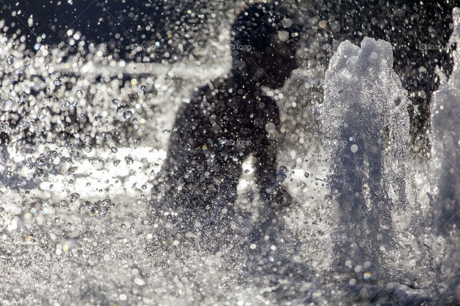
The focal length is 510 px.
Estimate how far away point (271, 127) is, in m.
1.597
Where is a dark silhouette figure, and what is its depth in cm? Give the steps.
Position in the image: (233, 119)
Endpoints: (194, 206), (280, 8)
Span in the image = √((280 - 194)² + (206 - 8)²) = 216 px
True span ≈ 67.0 cm
Distance = focal length × true span / span in the image = 510 × 67.0 / 216 = 158.2 cm
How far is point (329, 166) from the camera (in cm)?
161.6
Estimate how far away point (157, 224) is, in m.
1.573
